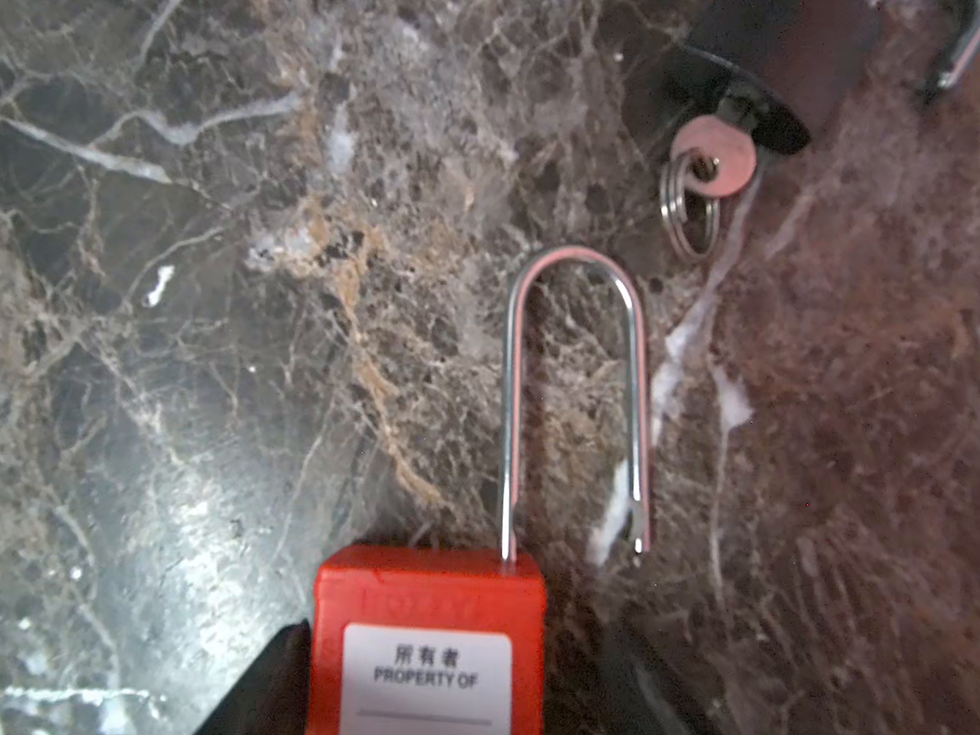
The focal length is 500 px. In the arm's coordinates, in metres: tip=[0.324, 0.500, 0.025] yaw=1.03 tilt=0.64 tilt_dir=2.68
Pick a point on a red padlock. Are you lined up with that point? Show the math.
Red padlock: pixel (428, 675)
Spot straight below the gripper: (446, 649)
Error right in the picture ≈ -0.002 m
Error up in the picture ≈ 0.001 m
Picture right, in the arm's axes = (cos(yaw), sin(yaw)) = (cos(1.03), sin(1.03)) = (0.515, 0.857)
Picture up, in the arm's axes = (-sin(yaw), cos(yaw)) = (-0.857, 0.515)
Move = error right * picture right + error up * picture up = -0.002 * (0.515, 0.857) + 0.001 * (-0.857, 0.515) = (-0.002, -0.001) m
New position = tip + move = (0.324, 0.500) + (-0.002, -0.001) = (0.322, 0.499) m
Distance to move = sqrt((-0.002)^2 + (-0.001)^2) = 0.002 m
Lined up (within 0.02 m)? 0.002 < 0.02, so yes
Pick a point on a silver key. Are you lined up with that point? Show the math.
Silver key: pixel (713, 156)
Spot straight below the gripper: (446, 649)
Error right in the picture ≈ 0.056 m
Error up in the picture ≈ 0.091 m
Picture right, in the arm's axes = (cos(yaw), sin(yaw)) = (cos(1.03), sin(1.03)) = (0.515, 0.857)
Picture up, in the arm's axes = (-sin(yaw), cos(yaw)) = (-0.857, 0.515)
Move = error right * picture right + error up * picture up = 0.056 * (0.515, 0.857) + 0.091 * (-0.857, 0.515) = (-0.049, 0.095) m
New position = tip + move = (0.324, 0.500) + (-0.049, 0.095) = (0.275, 0.595) m
Distance to move = sqrt((-0.049)^2 + 0.095^2) = 0.107 m
Lined up (within 0.02 m)? 0.107 >= 0.02, so no
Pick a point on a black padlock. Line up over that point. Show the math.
Black padlock: pixel (776, 40)
Spot straight below the gripper: (446, 649)
Error right in the picture ≈ 0.066 m
Error up in the picture ≈ 0.110 m
Picture right, in the arm's axes = (cos(yaw), sin(yaw)) = (cos(1.03), sin(1.03)) = (0.515, 0.857)
Picture up, in the arm's axes = (-sin(yaw), cos(yaw)) = (-0.857, 0.515)
Move = error right * picture right + error up * picture up = 0.066 * (0.515, 0.857) + 0.110 * (-0.857, 0.515) = (-0.060, 0.113) m
New position = tip + move = (0.324, 0.500) + (-0.060, 0.113) = (0.264, 0.613) m
Distance to move = sqrt((-0.060)^2 + 0.113^2) = 0.128 m
Lined up to begin with (within 0.02 m)? 0.128 >= 0.02, so no
